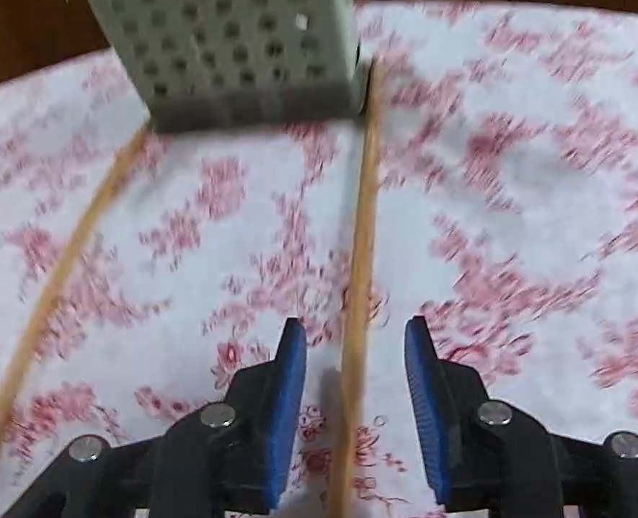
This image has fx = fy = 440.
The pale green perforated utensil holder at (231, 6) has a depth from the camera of 180 millimeters.
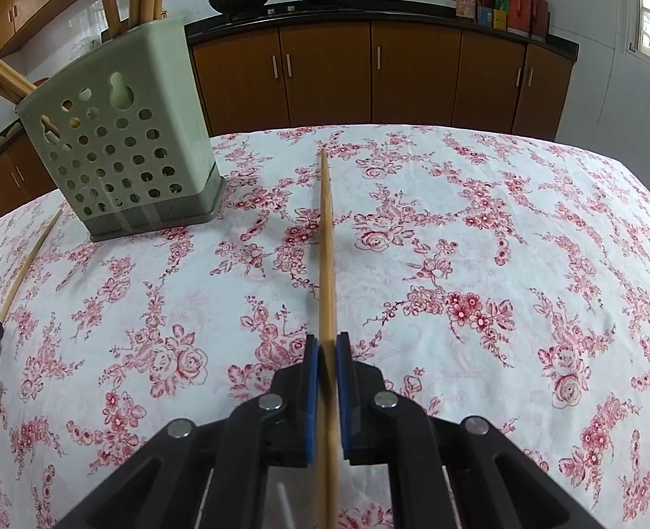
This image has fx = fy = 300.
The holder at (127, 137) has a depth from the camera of 142 millimeters.
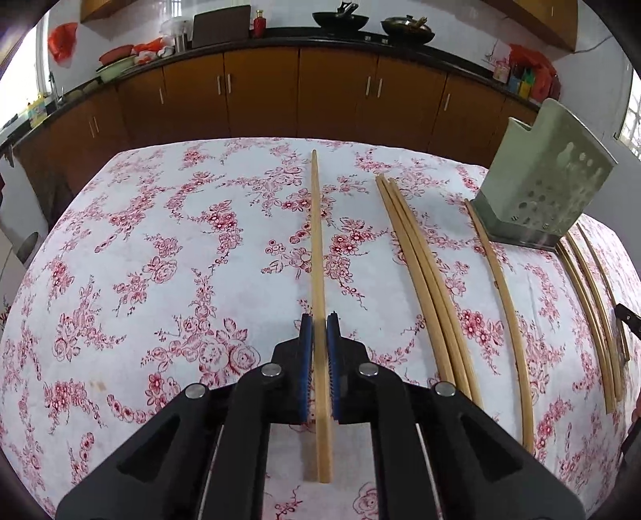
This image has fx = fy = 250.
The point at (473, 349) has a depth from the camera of 127 millimeters.
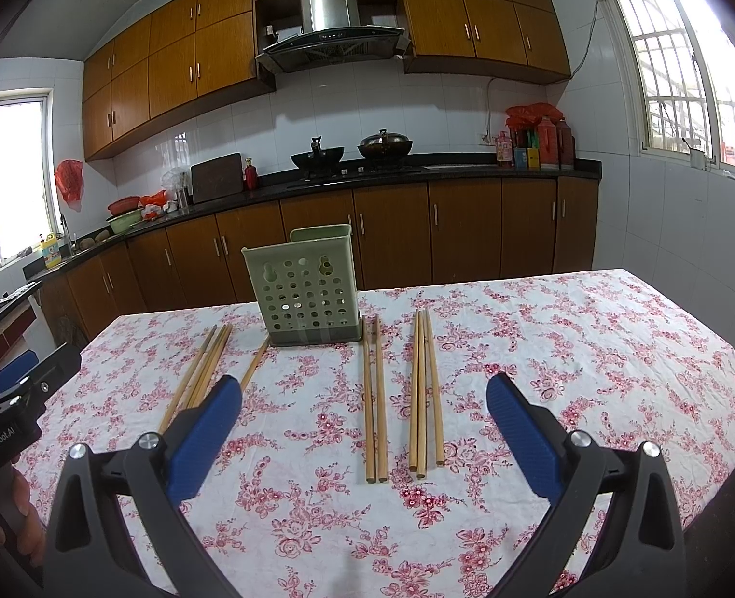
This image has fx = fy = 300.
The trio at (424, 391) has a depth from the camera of 295 millimeters.
